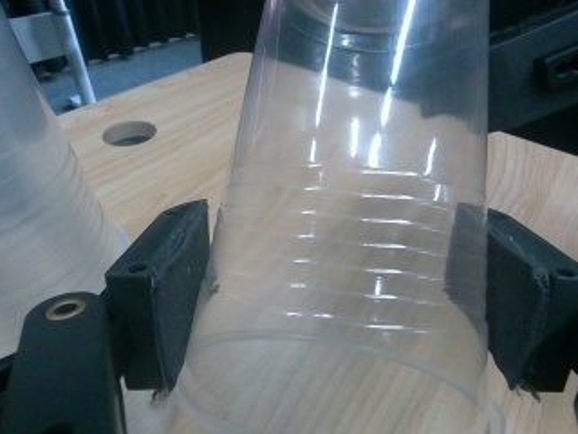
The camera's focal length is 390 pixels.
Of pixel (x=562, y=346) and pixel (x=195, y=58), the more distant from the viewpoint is pixel (x=195, y=58).
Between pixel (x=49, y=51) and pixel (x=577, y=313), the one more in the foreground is pixel (x=577, y=313).
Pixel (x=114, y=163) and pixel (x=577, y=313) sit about 34.3 centimetres from each other.
